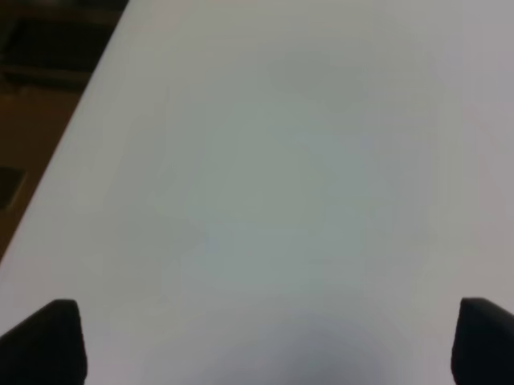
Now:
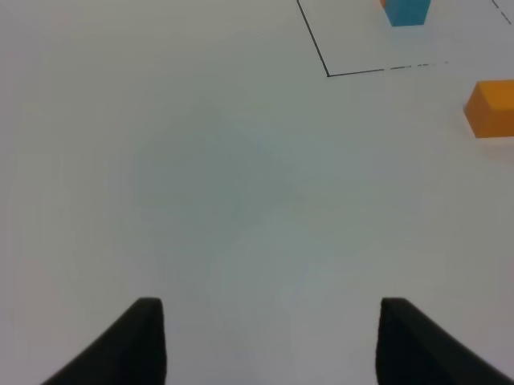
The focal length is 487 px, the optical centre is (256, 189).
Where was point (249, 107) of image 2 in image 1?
[451, 139]
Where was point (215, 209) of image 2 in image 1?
[394, 257]
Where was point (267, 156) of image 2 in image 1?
[461, 206]
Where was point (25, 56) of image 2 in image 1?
[230, 23]
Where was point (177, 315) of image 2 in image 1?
[339, 364]
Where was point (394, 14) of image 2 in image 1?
out of view
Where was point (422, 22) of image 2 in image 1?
out of view
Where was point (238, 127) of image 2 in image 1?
[435, 161]
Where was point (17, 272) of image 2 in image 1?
[202, 270]
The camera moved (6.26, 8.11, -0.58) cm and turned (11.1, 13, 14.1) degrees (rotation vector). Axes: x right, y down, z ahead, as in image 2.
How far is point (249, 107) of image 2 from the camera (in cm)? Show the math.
In image 1: (451, 139)
Lens distortion: small
Without the rotation = (451, 139) rotated by (-11.1, -13, -14.1) degrees = (326, 203)
Parallax in y = 203 - 107 = 96 px
Pixels from centre = 203 - 189 = 14 px
Depth = (focal length * move down - pixels from centre * move ahead) / parallax = (487 * 8.11 - 14 * (-0.58)) / 96 = (3949.57 - (-8.12)) / 96 = 3957.69 / 96 = 41.2 cm
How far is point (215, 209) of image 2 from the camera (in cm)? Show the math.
In image 1: (394, 257)
Lens distortion: small
Without the rotation = (394, 257) rotated by (-11.1, -13, -14.1) degrees = (308, 329)
Parallax in y = 329 - 209 = 120 px
Pixels from centre = 329 - 189 = 140 px
Depth = (focal length * move down - pixels from centre * move ahead) / parallax = (487 * 8.11 - 140 * (-0.58)) / 120 = (3949.57 - (-81.2)) / 120 = 4030.77 / 120 = 33.6 cm
